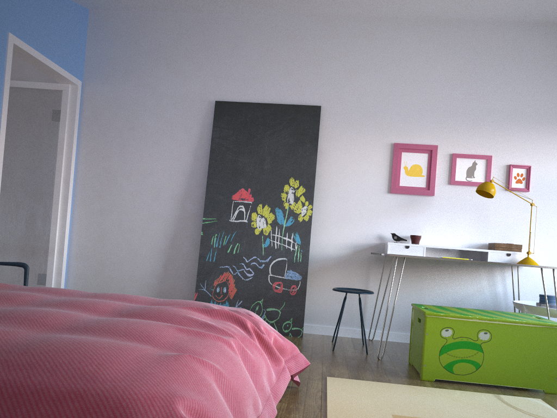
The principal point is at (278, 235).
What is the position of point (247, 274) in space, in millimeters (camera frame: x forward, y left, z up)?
(4134, 268, -335)

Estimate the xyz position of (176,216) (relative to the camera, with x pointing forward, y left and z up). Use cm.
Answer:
(440, 93, 17)

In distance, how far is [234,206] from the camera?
13.8 feet

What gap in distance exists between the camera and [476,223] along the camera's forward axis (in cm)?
414

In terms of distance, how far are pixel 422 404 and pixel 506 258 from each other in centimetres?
196

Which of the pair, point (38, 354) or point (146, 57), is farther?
point (146, 57)

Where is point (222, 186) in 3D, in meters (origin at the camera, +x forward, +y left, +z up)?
(4.25, 0.49, 0.43)

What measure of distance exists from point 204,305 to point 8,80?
255 cm

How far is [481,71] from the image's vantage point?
416 cm

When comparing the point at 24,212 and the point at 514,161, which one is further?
the point at 24,212

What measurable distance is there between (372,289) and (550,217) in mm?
1610

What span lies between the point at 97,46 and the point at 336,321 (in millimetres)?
3366

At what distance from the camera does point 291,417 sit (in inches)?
84.0

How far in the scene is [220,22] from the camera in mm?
4404

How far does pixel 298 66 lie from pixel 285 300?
2089 millimetres

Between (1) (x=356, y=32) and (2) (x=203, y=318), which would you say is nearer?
(2) (x=203, y=318)

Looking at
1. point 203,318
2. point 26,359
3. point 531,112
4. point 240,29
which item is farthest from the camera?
point 240,29

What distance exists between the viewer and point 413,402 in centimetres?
247

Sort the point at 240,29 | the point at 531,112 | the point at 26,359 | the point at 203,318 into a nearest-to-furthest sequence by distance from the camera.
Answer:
the point at 26,359, the point at 203,318, the point at 531,112, the point at 240,29

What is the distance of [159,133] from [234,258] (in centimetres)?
137

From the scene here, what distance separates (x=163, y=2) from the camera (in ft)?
13.5

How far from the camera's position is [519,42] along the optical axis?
163 inches

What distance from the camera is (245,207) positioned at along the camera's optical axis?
13.8 ft
